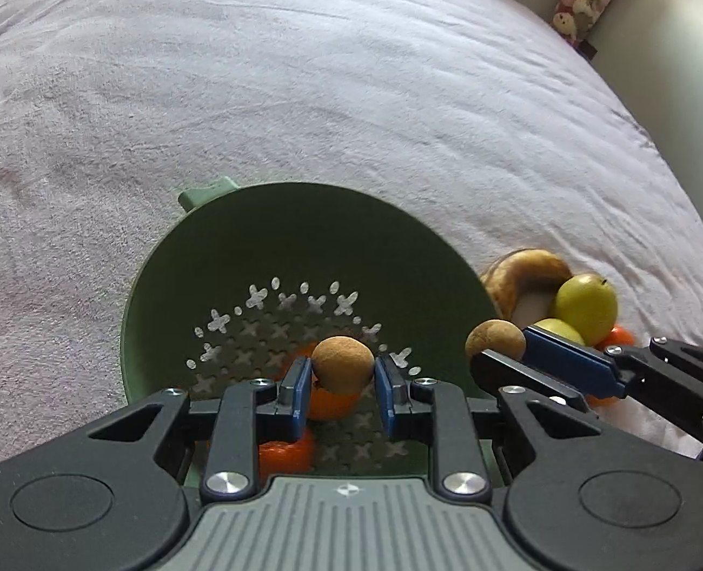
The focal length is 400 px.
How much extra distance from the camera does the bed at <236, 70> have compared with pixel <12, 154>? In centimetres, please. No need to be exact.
15 centimeters
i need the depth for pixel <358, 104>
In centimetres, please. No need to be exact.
42 centimeters
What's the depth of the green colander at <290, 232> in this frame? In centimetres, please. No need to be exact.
24 centimeters
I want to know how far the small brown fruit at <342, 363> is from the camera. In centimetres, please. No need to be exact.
14 centimeters
